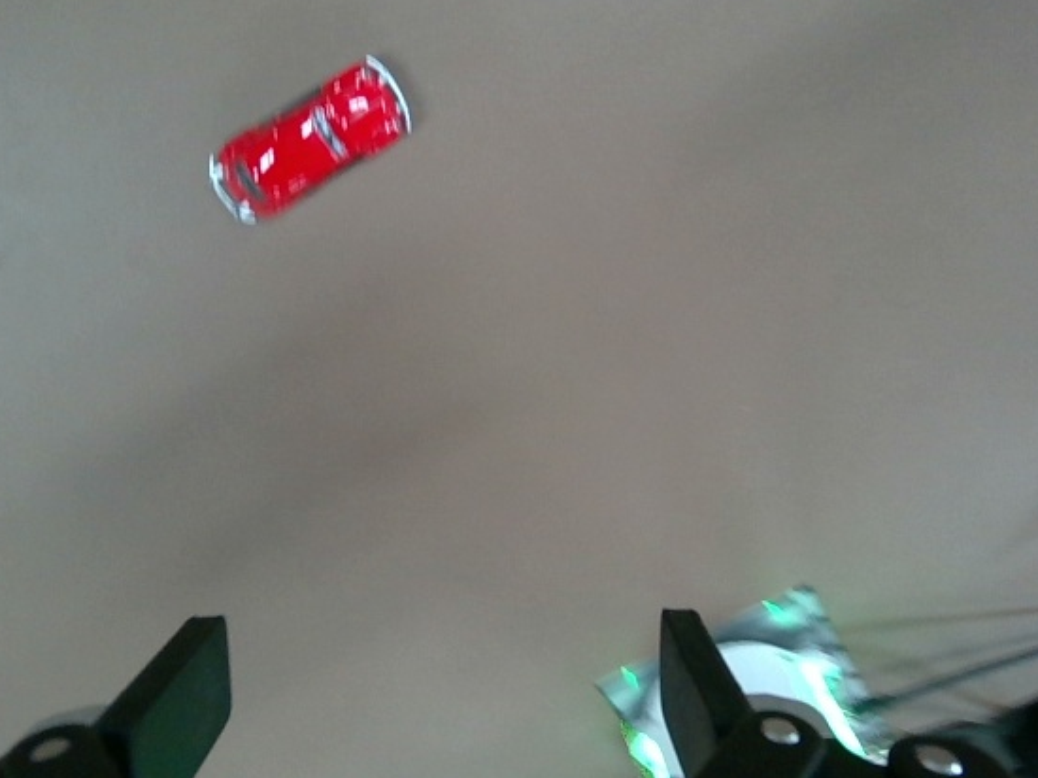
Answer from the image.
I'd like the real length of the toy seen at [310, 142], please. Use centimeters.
Roughly 12.2cm.
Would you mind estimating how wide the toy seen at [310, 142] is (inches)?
It's about 1.6in across.
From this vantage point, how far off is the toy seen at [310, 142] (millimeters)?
Somewhere near 405mm.
